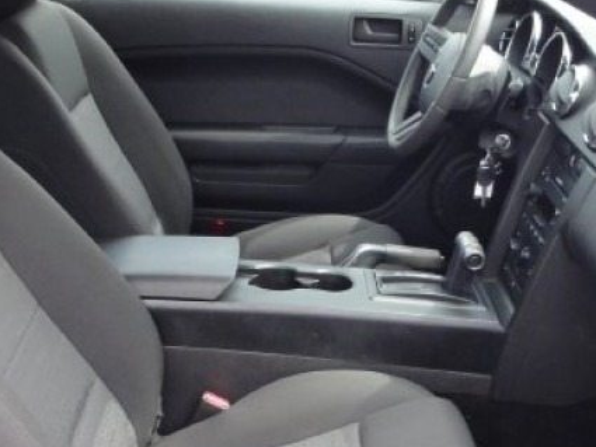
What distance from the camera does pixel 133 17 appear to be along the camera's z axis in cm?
339

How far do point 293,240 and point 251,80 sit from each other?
2.58 feet

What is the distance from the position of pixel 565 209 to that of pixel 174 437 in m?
0.87

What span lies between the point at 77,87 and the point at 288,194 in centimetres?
90

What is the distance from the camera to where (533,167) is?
2311mm

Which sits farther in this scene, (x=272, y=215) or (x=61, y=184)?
(x=272, y=215)

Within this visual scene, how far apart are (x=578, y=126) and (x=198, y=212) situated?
4.92 ft

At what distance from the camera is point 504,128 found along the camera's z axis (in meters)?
2.55

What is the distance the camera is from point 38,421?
134 cm

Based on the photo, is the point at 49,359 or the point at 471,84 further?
the point at 471,84

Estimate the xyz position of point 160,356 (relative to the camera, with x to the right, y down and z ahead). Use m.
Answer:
(-0.25, 0.24, 1.91)

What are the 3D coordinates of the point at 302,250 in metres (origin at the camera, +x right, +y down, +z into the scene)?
(0.01, 0.07, 2.75)

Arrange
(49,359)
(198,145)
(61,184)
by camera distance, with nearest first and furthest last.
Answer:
1. (49,359)
2. (61,184)
3. (198,145)

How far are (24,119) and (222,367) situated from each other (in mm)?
727

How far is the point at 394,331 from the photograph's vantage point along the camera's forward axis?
2.11 metres

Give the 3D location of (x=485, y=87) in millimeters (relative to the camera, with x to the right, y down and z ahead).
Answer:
(435, -312, 2438)

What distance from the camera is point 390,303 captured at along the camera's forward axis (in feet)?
7.08

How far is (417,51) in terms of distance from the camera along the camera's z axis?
111 inches

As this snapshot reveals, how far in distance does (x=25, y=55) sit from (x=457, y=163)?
131 cm

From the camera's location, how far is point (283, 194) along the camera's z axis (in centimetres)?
331

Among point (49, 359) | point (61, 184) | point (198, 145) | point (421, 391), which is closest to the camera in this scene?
point (49, 359)

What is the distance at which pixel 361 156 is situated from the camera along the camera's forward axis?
3.28m

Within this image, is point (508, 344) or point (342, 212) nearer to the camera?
point (508, 344)
